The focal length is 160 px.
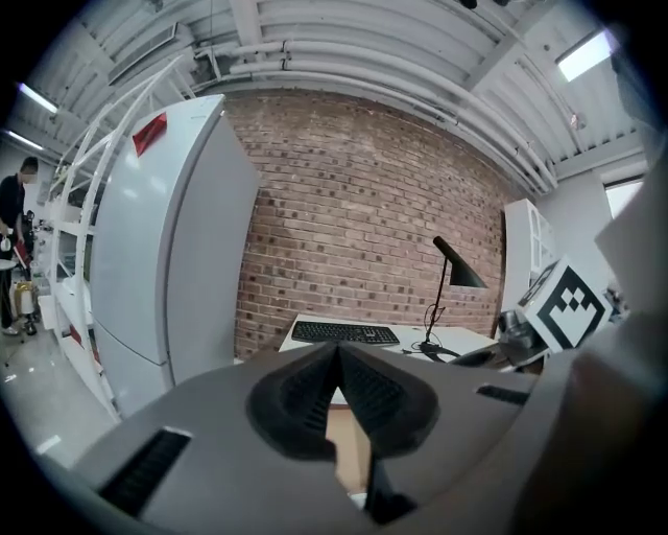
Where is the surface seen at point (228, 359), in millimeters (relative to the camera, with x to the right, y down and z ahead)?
(-603, 533, 712)

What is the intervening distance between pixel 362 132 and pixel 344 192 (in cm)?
56.2

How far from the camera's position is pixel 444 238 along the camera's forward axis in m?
1.02

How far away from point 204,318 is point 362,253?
2.849ft

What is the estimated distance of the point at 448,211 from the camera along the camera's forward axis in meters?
1.03

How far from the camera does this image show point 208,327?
21.07 inches

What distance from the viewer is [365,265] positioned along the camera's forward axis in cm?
94.7

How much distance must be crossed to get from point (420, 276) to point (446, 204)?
62.2 cm

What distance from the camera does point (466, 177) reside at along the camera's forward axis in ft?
3.50

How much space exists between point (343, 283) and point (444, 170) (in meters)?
1.25

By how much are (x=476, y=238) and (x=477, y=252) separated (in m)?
0.12

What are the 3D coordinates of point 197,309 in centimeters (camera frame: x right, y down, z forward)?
(-51.1, 16.4, 46.8)

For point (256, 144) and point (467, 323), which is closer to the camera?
point (256, 144)

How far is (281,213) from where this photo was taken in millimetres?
896

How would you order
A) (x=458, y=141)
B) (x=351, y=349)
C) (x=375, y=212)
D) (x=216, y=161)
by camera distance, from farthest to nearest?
(x=458, y=141) > (x=375, y=212) > (x=216, y=161) > (x=351, y=349)

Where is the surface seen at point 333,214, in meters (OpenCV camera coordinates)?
(-0.008, -0.312, 0.930)

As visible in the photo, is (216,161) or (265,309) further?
(265,309)

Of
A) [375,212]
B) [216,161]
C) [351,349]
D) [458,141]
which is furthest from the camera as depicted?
[458,141]

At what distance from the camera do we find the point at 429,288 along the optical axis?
3.265 feet

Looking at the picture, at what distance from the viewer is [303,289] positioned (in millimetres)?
904

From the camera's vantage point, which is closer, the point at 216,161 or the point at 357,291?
the point at 216,161

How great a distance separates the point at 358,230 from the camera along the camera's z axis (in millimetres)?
946

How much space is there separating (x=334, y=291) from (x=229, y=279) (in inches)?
22.58
